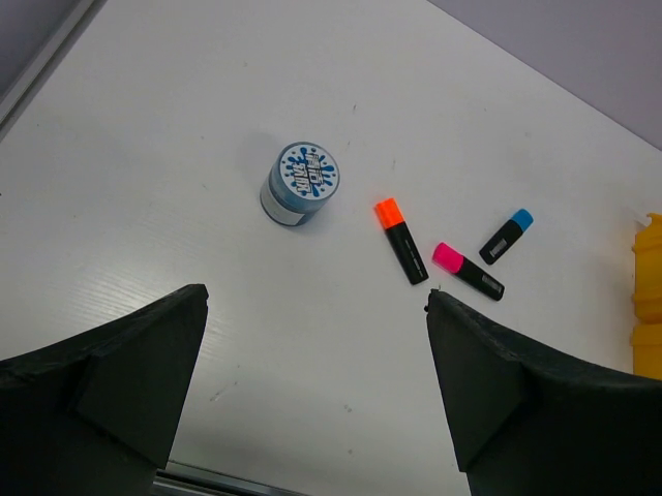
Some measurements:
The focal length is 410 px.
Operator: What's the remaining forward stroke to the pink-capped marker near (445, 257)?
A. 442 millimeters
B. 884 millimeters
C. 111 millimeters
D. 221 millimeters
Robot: D. 221 millimeters
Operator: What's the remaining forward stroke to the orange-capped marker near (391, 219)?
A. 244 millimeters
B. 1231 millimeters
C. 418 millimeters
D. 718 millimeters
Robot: A. 244 millimeters
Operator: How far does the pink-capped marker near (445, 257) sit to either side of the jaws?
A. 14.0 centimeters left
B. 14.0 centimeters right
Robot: B. 14.0 centimeters right
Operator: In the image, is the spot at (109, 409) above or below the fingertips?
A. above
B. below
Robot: B. below
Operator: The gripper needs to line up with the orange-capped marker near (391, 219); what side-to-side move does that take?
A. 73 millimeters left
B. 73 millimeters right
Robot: B. 73 millimeters right
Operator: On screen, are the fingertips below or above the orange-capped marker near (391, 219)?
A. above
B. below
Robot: B. below
